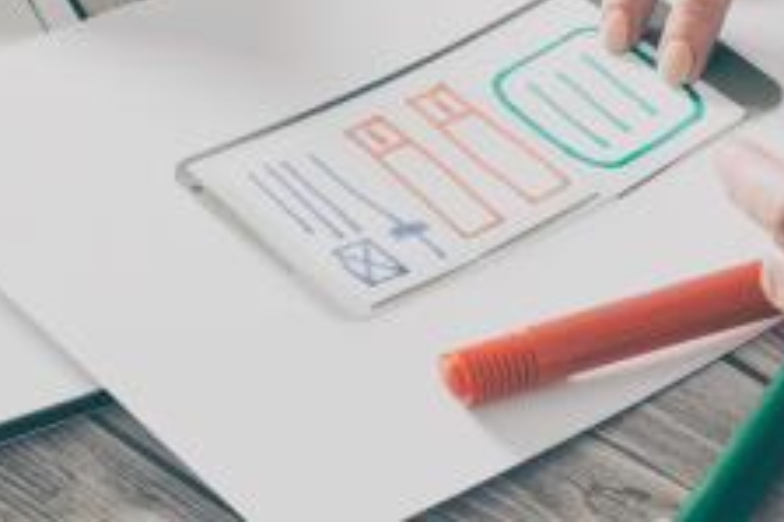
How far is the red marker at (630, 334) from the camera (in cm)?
79.6
